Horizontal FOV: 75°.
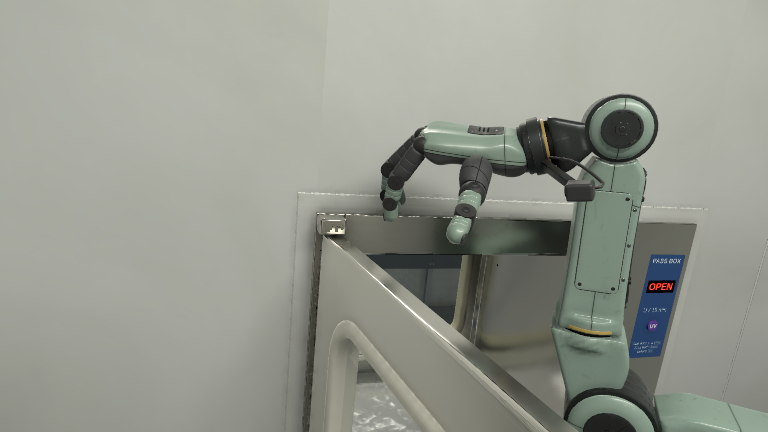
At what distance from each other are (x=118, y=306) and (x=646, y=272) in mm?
839

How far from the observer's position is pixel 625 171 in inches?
20.80

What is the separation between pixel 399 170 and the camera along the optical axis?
58.2 centimetres

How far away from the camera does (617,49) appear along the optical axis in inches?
30.08

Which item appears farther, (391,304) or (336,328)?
(336,328)

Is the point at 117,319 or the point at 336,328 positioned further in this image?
the point at 117,319

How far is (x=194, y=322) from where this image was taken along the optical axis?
0.702 meters

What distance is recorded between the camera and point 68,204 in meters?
0.622

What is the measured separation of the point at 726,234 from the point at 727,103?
24.0 cm

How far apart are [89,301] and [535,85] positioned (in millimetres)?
690

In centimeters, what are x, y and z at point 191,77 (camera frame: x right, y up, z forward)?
(-23.9, 17.2, 62.2)

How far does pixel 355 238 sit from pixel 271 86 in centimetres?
23.7

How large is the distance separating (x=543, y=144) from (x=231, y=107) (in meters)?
0.387

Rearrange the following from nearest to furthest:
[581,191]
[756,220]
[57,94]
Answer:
[581,191]
[57,94]
[756,220]

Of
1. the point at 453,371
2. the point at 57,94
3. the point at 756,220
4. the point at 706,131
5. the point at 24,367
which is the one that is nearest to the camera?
the point at 453,371

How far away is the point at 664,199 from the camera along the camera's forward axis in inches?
33.87

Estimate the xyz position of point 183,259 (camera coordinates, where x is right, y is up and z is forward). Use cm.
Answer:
(-27.0, -5.9, 67.6)

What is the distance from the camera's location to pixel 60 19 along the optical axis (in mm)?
572

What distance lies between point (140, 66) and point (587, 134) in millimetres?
523

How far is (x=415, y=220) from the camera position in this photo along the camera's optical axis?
0.736 m

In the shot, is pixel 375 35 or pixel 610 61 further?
pixel 610 61

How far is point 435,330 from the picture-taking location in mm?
435

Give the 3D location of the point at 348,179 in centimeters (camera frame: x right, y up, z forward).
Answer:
(-5.0, 5.1, 70.7)
